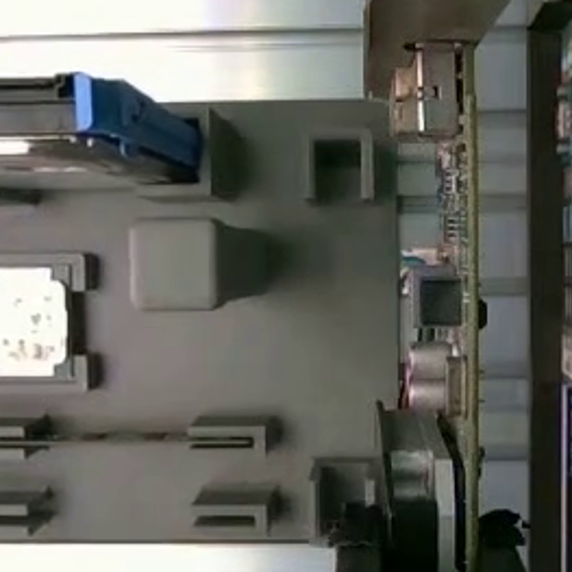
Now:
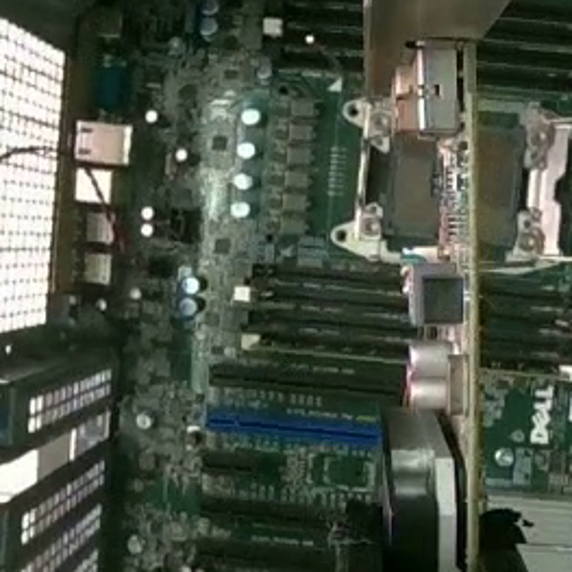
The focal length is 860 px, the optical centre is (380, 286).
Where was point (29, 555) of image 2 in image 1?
out of view
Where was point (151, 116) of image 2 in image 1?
out of view
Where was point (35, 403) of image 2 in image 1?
out of view
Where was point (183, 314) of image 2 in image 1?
out of view
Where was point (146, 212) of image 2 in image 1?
out of view
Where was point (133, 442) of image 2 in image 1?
out of view
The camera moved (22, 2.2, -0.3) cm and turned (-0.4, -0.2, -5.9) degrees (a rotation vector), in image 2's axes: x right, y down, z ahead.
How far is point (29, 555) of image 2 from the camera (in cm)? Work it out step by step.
In image 1: out of view, so can't triangulate
Depth by eye: about 30.8 cm
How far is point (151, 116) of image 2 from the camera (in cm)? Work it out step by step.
In image 1: out of view, so can't triangulate
Depth by eye: about 37.5 cm
